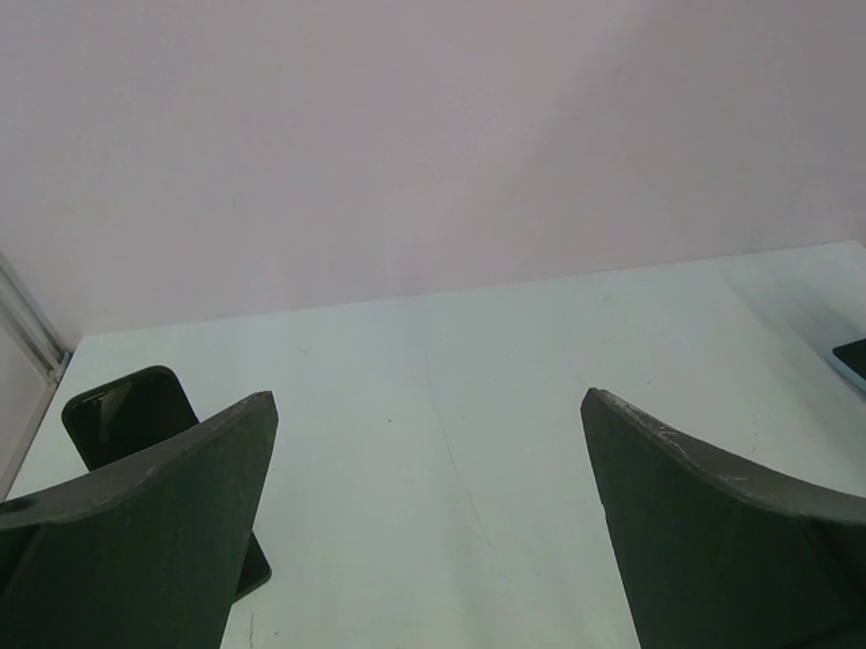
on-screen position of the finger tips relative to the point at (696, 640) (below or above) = above
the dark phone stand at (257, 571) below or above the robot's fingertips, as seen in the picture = below
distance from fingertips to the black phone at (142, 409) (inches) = 12.1
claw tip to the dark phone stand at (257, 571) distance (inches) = 14.9
